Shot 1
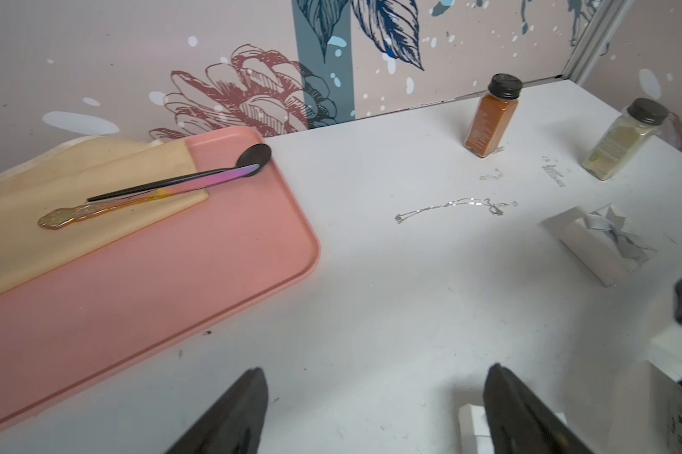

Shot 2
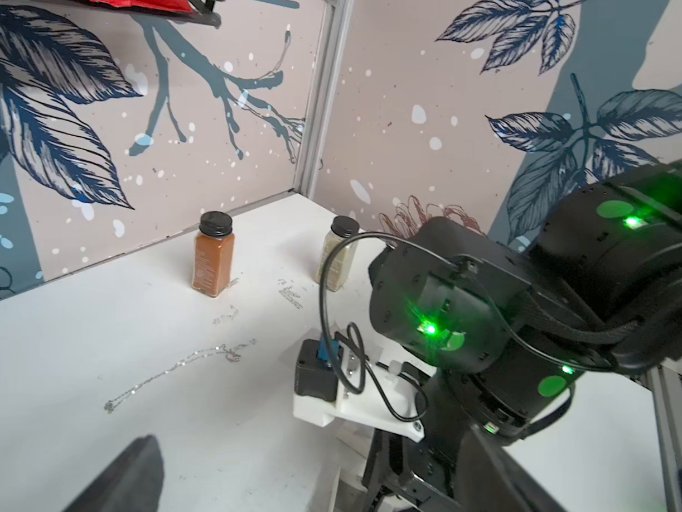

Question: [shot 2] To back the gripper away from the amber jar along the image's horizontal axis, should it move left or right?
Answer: Right

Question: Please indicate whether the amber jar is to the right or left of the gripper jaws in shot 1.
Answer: Right

